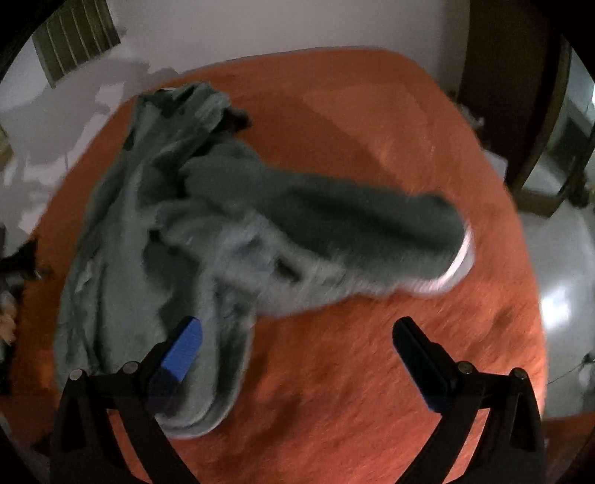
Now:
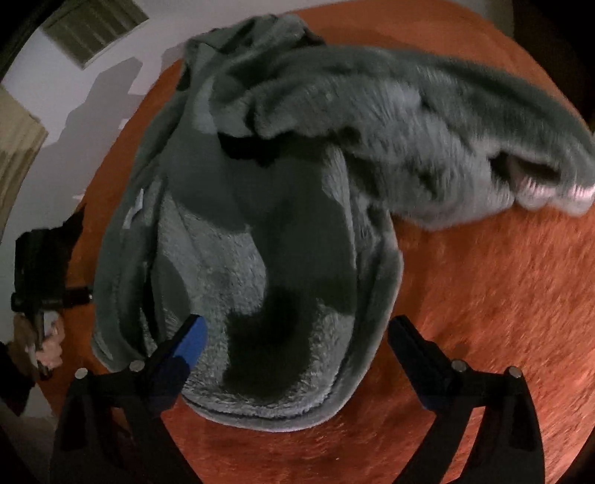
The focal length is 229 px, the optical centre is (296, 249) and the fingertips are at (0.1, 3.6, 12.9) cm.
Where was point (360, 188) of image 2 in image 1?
[226, 287]
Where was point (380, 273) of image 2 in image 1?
[234, 345]
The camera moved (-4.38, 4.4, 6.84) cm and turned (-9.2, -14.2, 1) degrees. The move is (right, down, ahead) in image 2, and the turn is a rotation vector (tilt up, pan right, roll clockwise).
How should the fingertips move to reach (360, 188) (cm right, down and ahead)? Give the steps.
Match in image 1: (226, 287)
Lens distortion: small
Without the rotation = (226, 287) rotated by (9.2, 14.2, -1) degrees = (286, 250)
Shift in x = 286 - 360 = -74 px
Pixels from centre = 286 - 296 = -10 px
Depth = (focal length · move right - pixels from centre · move ahead) / shift = (229 · (-4.38) - (-10) · 6.84) / (-74) = (-1003.02 - (-68.4)) / (-74) = -934.62 / (-74) = 12.6 cm
Right of the camera ≈ 3.8 cm
Down from the camera ≈ -3.5 cm
Offset = (right, down, depth) - fingertips = (3.8, -3.5, 12.6) - (0.1, 3.6, 12.9) = (3.7, -7.1, -0.3) cm
Between the fingers? no
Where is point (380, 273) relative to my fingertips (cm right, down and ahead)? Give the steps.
Match in image 1: (234, 345)
Lens distortion: too large to triangulate
Depth by eye ≈ 11.3 cm
Right of the camera ≈ 4.4 cm
Down from the camera ≈ 1.2 cm
Offset = (right, down, depth) - fingertips = (4.4, 1.2, 11.3) - (0.1, 3.6, 12.9) = (4.3, -2.4, -1.6) cm
Between the fingers? no
